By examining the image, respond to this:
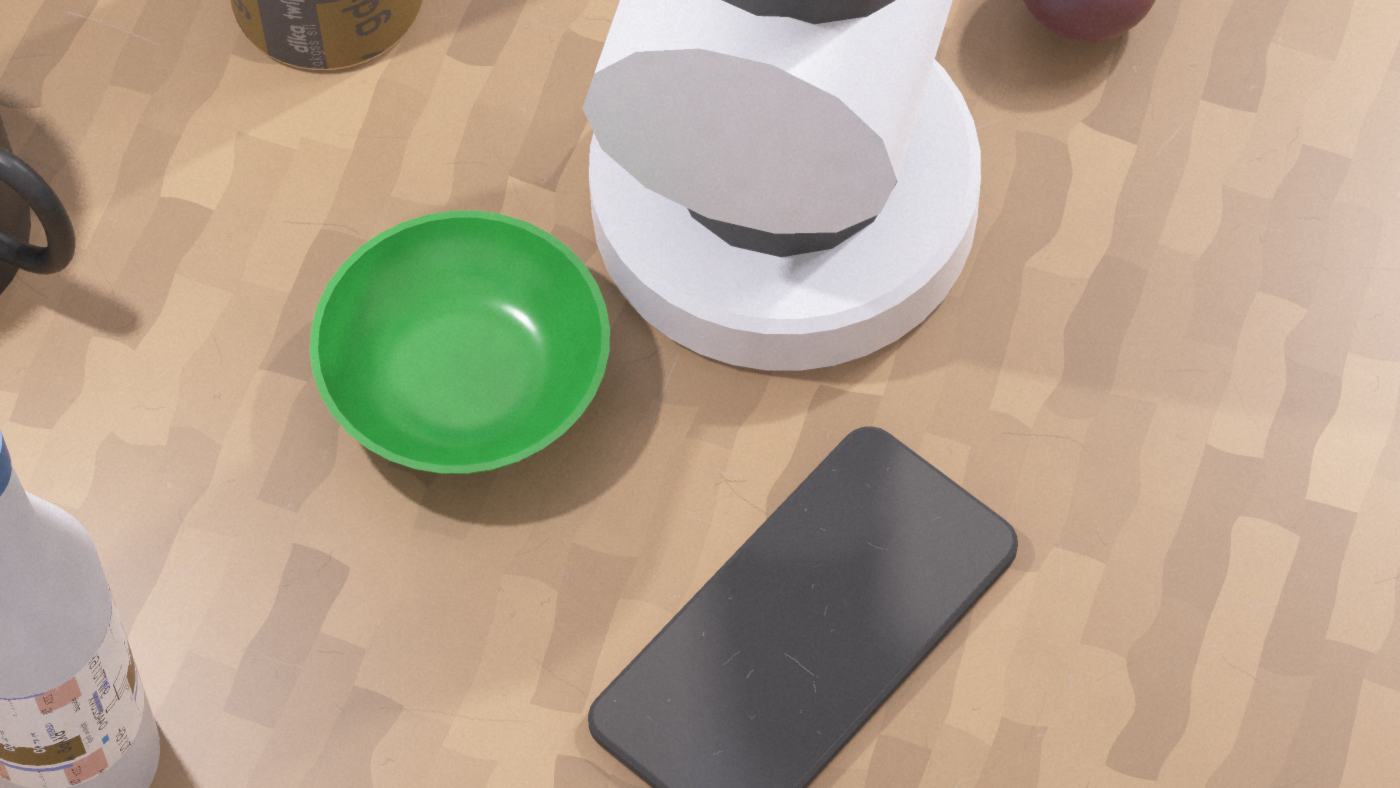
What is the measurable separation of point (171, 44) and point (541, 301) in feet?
0.612

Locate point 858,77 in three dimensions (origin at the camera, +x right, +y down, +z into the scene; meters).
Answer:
(0.051, -0.103, 1.289)

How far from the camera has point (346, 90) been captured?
1.495m

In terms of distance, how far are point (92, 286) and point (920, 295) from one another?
304 mm

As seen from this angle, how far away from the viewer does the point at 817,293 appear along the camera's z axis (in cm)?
141.0

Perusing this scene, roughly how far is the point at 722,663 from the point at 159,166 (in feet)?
0.970

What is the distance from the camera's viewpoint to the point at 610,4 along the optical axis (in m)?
1.512

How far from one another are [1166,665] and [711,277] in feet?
0.694

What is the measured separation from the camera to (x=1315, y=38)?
1499 mm

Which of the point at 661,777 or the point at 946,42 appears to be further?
the point at 946,42

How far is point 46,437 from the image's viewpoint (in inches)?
56.20

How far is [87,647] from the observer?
1252 millimetres

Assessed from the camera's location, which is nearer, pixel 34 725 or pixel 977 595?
pixel 34 725

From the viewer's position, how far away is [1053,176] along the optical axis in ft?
4.831

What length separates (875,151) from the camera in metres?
1.302

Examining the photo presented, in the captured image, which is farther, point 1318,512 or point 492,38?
point 492,38

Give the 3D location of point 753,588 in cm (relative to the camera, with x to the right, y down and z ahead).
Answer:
(1.9, 6.8, 138.6)
